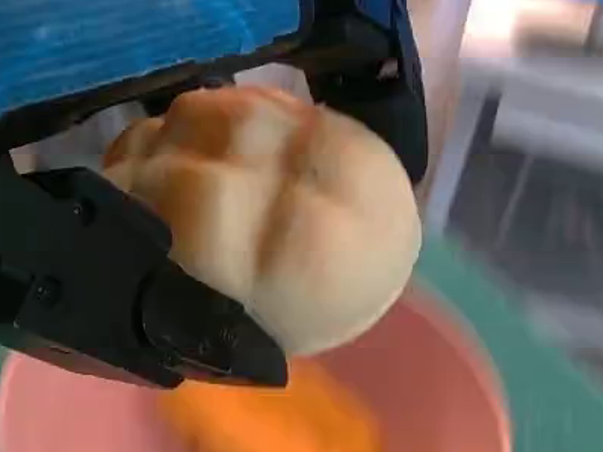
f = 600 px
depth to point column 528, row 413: 36.8 cm.
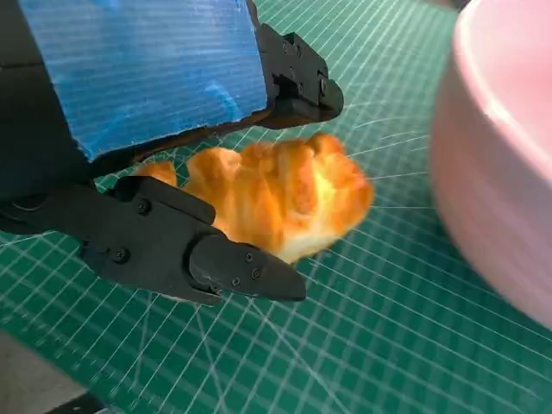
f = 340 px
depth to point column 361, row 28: 31.1 cm.
